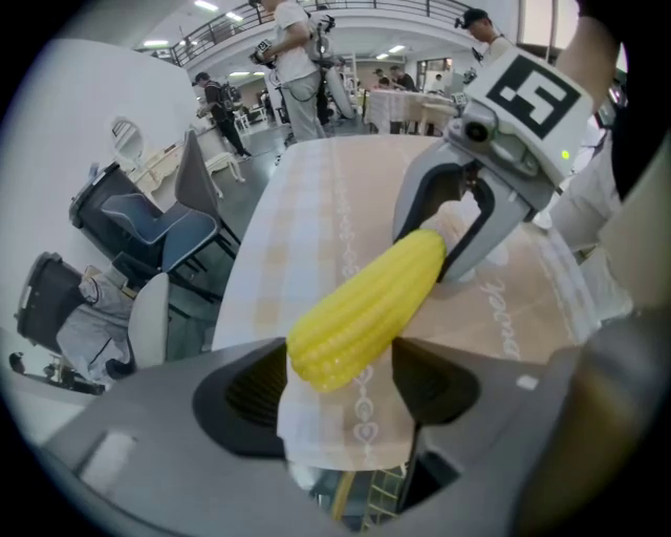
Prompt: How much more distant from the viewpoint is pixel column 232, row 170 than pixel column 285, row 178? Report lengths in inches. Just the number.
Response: 56.0

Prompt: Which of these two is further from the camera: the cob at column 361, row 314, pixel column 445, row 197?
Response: pixel column 445, row 197

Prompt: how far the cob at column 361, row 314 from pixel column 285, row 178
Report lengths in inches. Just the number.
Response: 12.4

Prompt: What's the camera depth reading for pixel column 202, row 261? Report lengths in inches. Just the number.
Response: 43.4

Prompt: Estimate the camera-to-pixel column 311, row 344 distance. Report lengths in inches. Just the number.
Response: 3.2

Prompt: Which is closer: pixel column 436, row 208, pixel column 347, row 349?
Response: pixel column 347, row 349

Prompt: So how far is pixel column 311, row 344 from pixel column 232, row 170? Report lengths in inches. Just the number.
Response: 98.0

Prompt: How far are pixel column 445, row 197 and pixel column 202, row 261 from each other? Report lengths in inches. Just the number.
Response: 61.4

